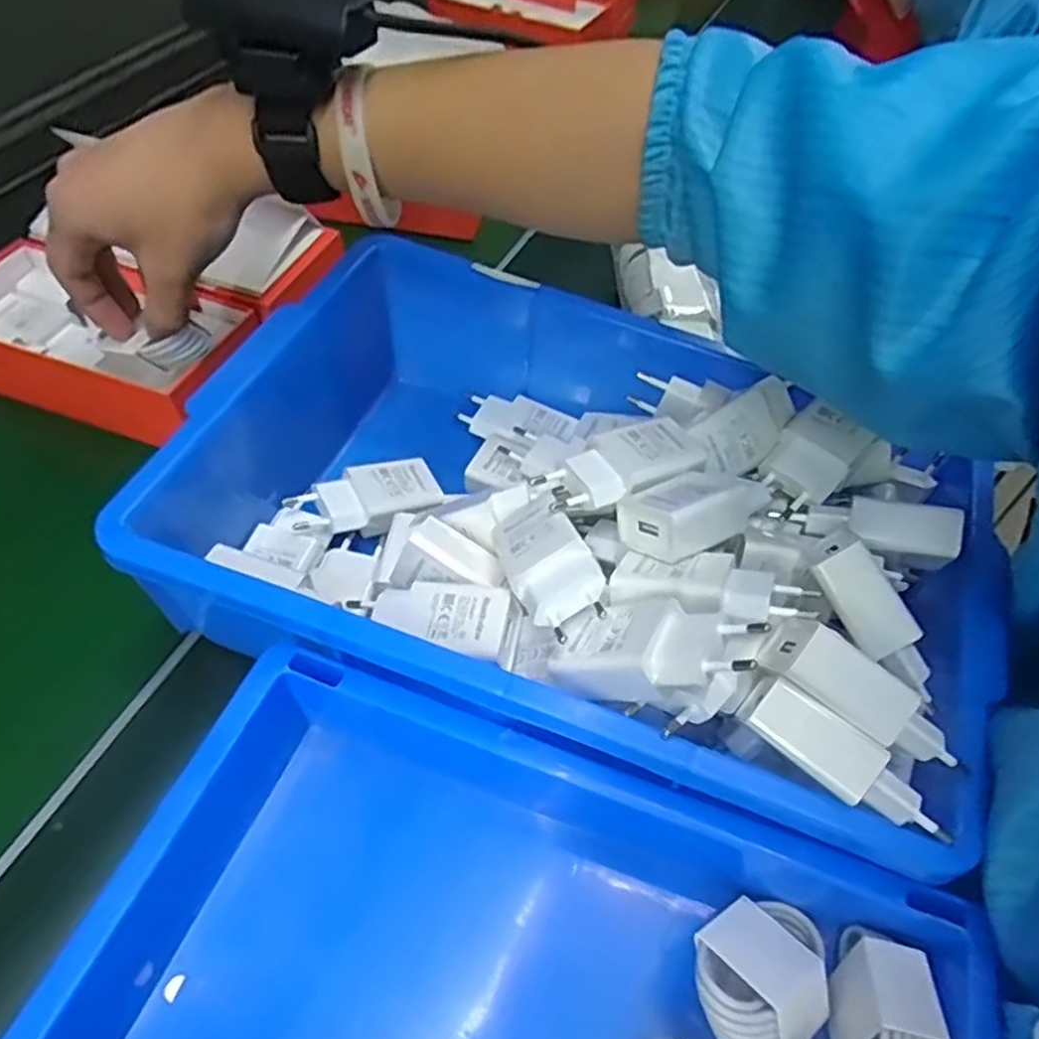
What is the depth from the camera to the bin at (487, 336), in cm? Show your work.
Edges: (96, 517), (985, 810)
True span parallel to the image plane ~ 46.6 cm
Span in the image = sqrt((985 - 96)**2 + (810 - 517)**2) = 936 px
Focal length ~ 710 px
Distance = focal length * true span / span in the image = 710 * 46.6 / 936 = 35.3 cm
